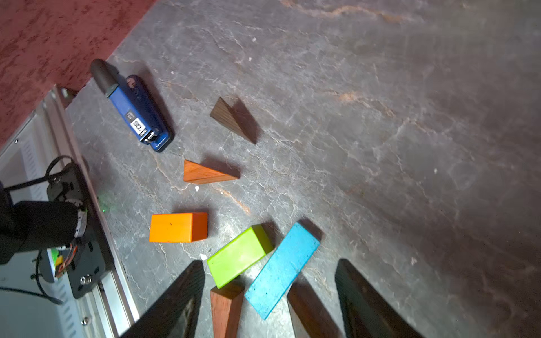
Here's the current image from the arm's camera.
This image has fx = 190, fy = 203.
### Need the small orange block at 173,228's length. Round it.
Around 7 cm

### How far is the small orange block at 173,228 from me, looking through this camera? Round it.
Around 22 cm

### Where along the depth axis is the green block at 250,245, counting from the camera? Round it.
Around 19 cm

